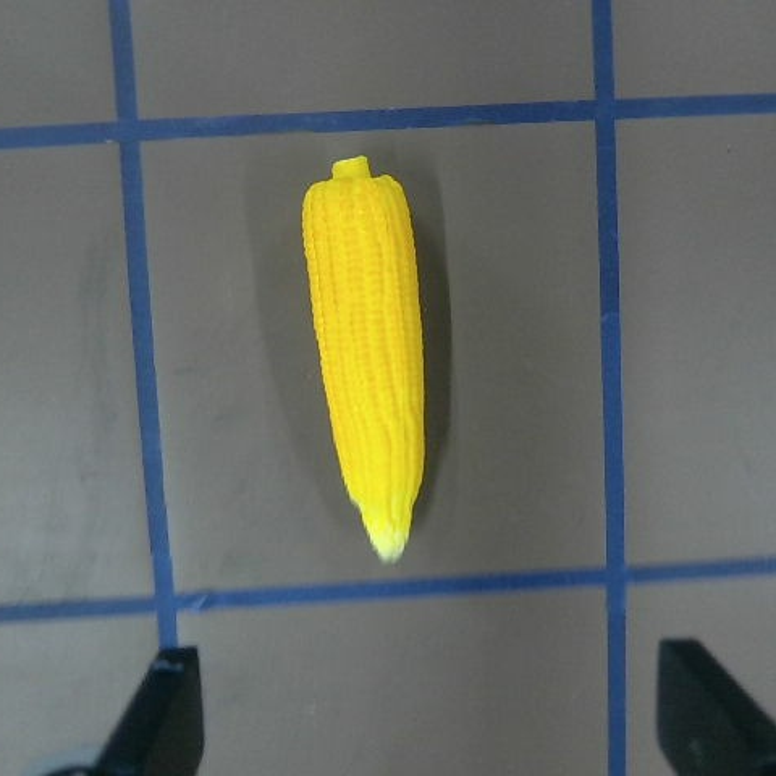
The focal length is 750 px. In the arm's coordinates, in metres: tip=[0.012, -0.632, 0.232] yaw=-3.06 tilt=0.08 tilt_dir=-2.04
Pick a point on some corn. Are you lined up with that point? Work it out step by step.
Corn: at (359, 249)
Where the gripper would land: (380, 500)
Error right in the picture ~ -0.008 m
Error up in the picture ~ 0.114 m
Picture right, in the arm's axes = (cos(yaw), sin(yaw)) = (cos(-3.06), sin(-3.06)) = (-0.997, -0.082)
Picture up, in the arm's axes = (-sin(yaw), cos(yaw)) = (0.082, -0.997)
Move = error right * picture right + error up * picture up = -0.008 * (-0.997, -0.082) + 0.114 * (0.082, -0.997) = (0.017, -0.113) m
Goal = tip + move = (0.012, -0.632) + (0.017, -0.113) = (0.029, -0.745) m
Length of the move = sqrt(0.017**2 + (-0.113)**2) = 0.114 m
Lined up (within 0.02 m)? 0.114 >= 0.02, so no
